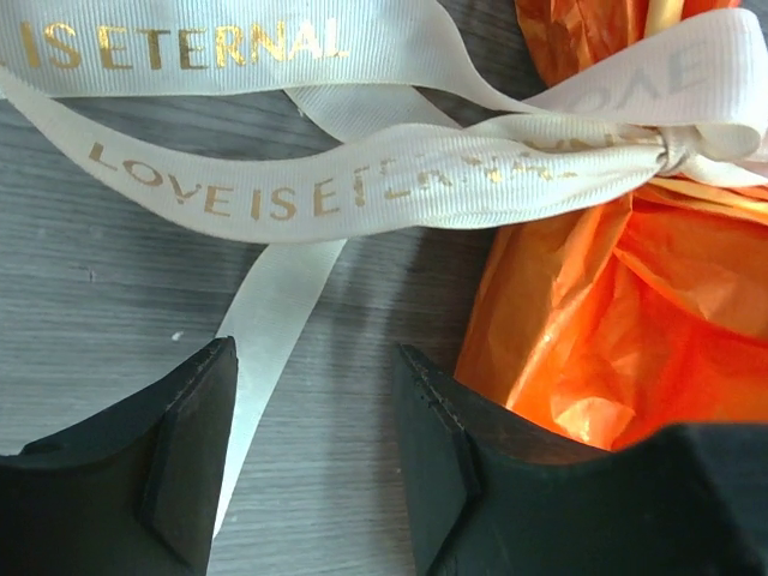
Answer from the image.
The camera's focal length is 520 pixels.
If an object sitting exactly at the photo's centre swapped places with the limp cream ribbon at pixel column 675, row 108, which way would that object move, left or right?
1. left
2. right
2
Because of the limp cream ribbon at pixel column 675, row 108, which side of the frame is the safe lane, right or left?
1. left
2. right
1
